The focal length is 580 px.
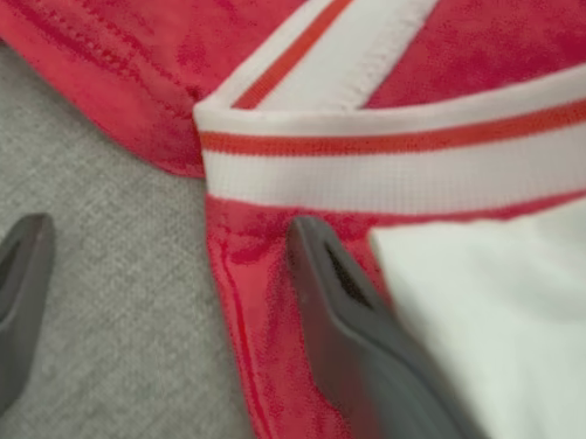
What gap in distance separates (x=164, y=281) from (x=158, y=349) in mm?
12

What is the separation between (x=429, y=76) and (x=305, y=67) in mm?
19

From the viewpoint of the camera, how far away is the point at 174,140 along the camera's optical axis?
0.104 metres

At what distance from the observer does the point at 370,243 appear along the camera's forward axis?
0.313ft

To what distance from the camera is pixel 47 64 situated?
105 mm

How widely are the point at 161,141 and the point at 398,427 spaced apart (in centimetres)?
6.2

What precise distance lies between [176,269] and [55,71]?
1.86 inches

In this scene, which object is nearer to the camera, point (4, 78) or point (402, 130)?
point (402, 130)

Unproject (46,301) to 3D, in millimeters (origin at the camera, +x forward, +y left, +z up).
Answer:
(86, 39, -13)

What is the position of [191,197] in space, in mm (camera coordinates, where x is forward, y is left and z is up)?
(105, 19, 4)

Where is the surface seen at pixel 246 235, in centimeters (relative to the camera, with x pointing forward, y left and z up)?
(9.6, 0.8, -0.3)

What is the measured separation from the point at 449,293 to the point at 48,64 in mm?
82

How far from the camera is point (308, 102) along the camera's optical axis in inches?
3.73

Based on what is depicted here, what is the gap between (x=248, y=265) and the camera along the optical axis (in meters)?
0.094

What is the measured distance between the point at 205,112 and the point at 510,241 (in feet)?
0.163

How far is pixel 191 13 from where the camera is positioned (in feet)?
0.350

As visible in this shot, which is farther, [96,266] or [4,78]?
[4,78]

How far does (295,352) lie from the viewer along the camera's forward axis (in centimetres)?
8.9

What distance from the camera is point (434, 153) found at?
3.55 inches

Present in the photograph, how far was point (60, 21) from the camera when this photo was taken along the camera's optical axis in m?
0.105

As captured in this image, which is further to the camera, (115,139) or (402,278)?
(115,139)
